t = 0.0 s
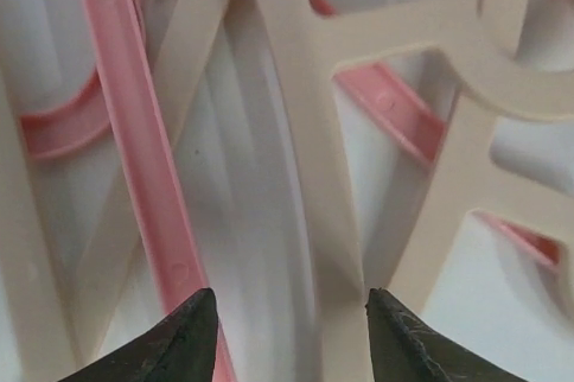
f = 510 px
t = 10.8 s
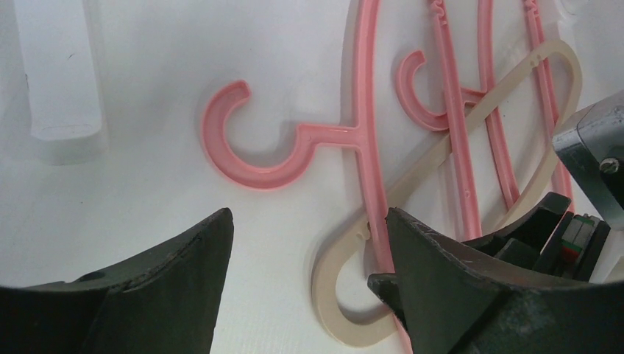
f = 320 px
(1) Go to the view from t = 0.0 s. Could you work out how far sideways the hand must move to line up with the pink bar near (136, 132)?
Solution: Left 0.051m
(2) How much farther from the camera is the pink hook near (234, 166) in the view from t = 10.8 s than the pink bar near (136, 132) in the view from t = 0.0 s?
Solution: 0.045m
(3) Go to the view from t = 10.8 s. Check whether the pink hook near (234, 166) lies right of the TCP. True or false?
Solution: False
